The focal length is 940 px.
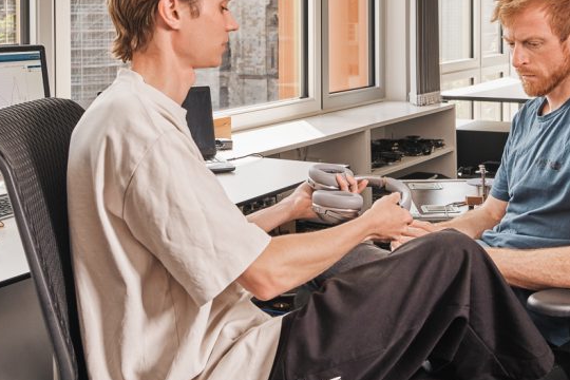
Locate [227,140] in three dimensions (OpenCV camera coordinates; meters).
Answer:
(-0.23, -0.20, 3.76)

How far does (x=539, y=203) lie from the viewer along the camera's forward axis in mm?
2189

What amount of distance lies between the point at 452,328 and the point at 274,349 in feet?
1.06

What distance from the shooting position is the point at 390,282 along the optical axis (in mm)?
1540

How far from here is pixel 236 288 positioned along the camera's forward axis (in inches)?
61.7

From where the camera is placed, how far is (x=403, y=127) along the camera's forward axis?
5.52m

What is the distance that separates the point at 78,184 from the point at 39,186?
65 millimetres

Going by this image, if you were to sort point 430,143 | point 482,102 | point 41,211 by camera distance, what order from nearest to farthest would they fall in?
point 41,211, point 430,143, point 482,102

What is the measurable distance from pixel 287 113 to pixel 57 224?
344 cm

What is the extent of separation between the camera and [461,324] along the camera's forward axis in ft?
5.23

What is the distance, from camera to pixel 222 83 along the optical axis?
4471 mm

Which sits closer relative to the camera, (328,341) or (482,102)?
(328,341)

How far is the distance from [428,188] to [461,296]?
4.37 ft

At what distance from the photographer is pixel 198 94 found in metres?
3.38

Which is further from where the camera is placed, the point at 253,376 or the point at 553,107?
the point at 553,107

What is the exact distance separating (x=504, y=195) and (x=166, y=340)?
1.28 metres

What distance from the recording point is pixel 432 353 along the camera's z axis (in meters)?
1.65

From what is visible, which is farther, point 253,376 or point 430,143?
point 430,143

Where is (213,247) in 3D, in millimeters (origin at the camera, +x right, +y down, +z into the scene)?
(-103, 83, 1382)

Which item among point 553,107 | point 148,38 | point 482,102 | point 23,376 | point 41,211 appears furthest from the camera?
point 482,102

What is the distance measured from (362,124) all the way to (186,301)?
317cm

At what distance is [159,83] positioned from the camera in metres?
1.67

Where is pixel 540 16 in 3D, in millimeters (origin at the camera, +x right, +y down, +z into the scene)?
(590, -400, 2130)
